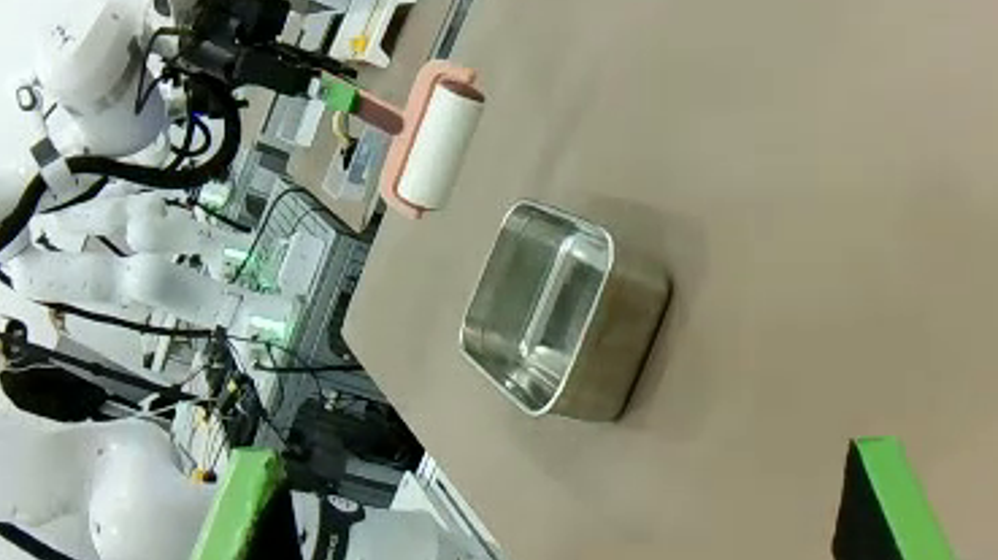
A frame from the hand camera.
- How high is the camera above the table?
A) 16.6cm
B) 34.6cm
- B
